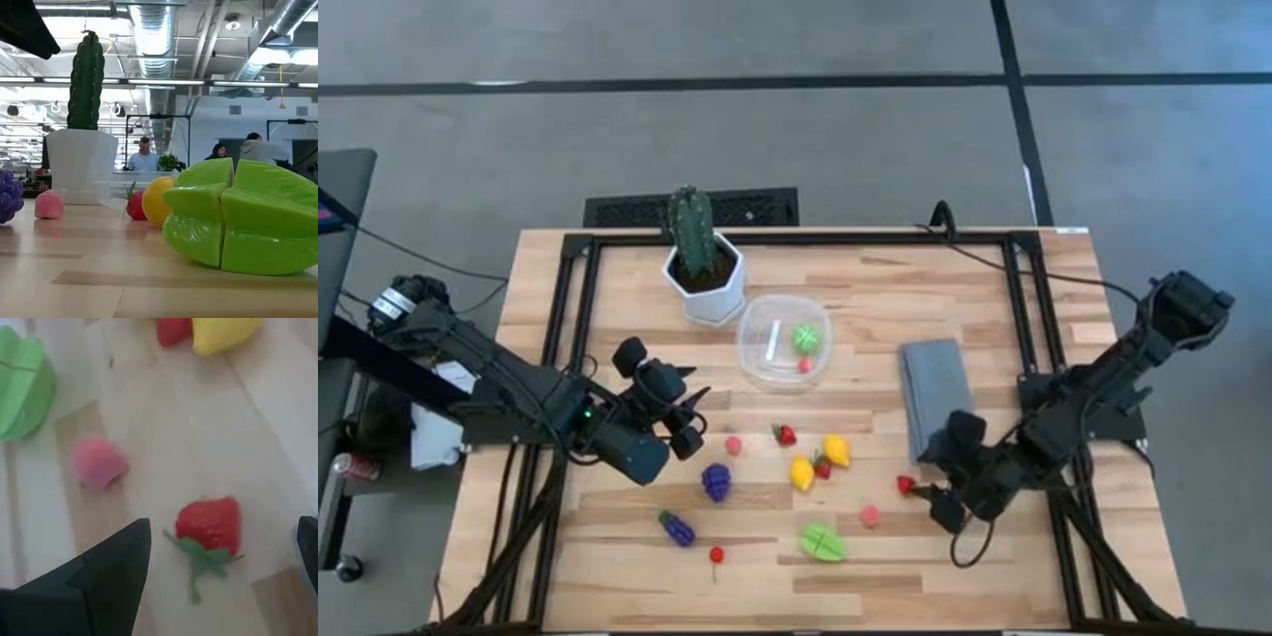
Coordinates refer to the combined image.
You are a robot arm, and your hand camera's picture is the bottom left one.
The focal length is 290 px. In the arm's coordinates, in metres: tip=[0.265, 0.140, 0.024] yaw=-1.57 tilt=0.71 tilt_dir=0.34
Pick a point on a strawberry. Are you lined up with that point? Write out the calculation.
Strawberry: at (208, 524)
Going straight down, the gripper lands at: (235, 534)
Offset right in the picture ≈ -0.010 m
Offset up in the picture ≈ 0.005 m
Picture right, in the arm's axes = (cos(yaw), sin(yaw)) = (cos(-1.57), sin(-1.57)) = (0.001, -1.000)
Picture up, in the arm's axes = (-sin(yaw), cos(yaw)) = (1.000, 0.001)
Move = offset right × picture right + offset up × picture up = -0.010 × (0.001, -1.000) + 0.005 × (1.000, 0.001) = (0.005, 0.010) m
New position = tip + move = (0.265, 0.140) + (0.005, 0.010) = (0.270, 0.150) m
Distance to move = √(0.005² + 0.010²) = 0.011 m
Lined up (within 0.02 m)? 0.011 < 0.02, so yes
